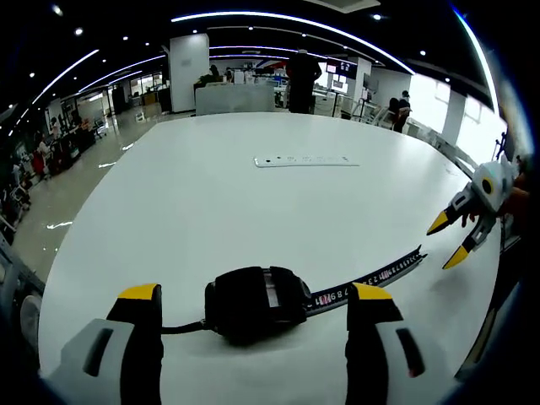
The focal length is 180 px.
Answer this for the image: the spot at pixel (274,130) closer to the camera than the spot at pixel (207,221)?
no

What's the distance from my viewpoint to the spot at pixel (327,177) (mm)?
377

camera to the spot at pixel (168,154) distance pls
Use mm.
445

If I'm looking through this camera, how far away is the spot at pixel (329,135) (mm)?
620

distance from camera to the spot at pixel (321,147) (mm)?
513

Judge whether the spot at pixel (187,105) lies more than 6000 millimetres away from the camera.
no

